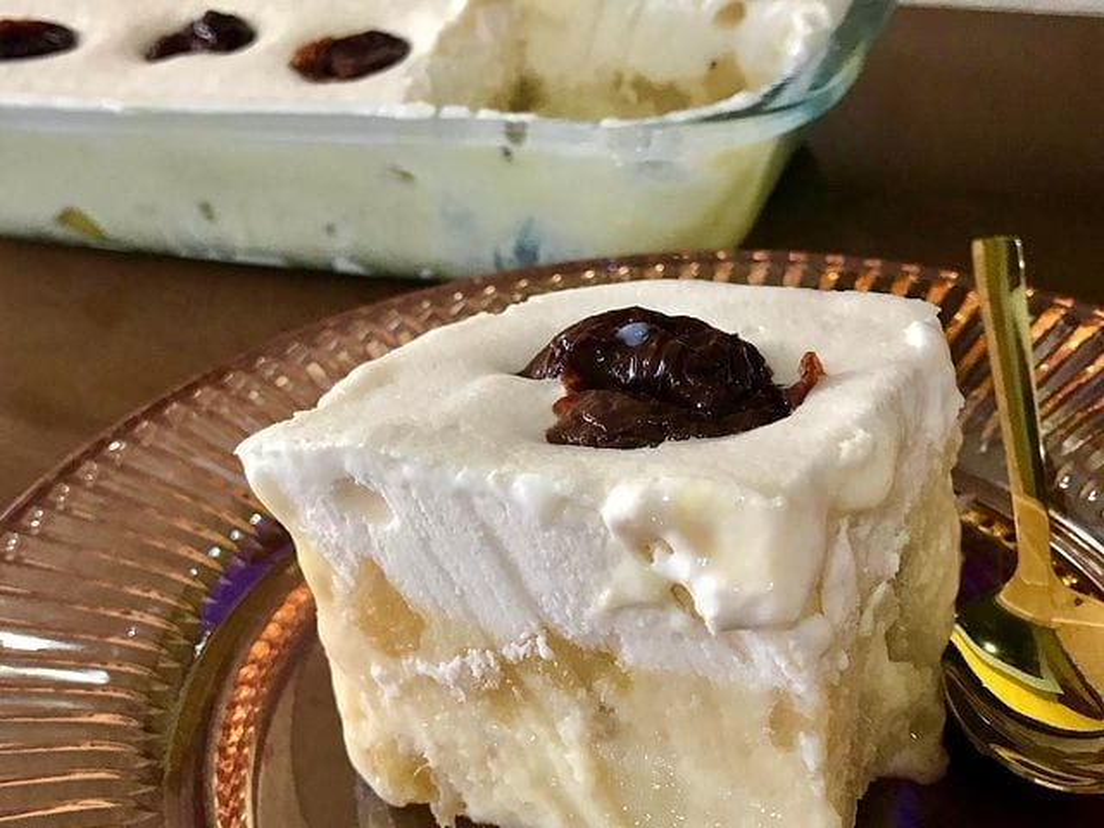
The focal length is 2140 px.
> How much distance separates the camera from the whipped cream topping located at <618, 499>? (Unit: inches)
9.4
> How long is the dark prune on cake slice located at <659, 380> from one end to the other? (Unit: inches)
1.4
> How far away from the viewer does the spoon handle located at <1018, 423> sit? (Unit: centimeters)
29.3
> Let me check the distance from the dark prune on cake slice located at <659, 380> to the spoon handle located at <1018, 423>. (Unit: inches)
2.5
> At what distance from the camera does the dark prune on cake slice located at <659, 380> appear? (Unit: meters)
0.257
